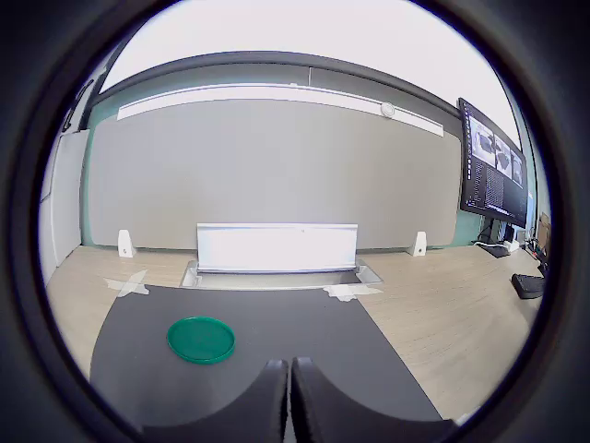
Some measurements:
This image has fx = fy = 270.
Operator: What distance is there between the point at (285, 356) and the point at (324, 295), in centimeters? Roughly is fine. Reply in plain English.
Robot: roughly 16 centimeters
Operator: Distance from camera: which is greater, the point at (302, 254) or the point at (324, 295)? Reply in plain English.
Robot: The point at (302, 254) sits farther back.
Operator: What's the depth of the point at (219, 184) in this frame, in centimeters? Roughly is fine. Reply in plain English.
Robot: 46 centimeters or so.
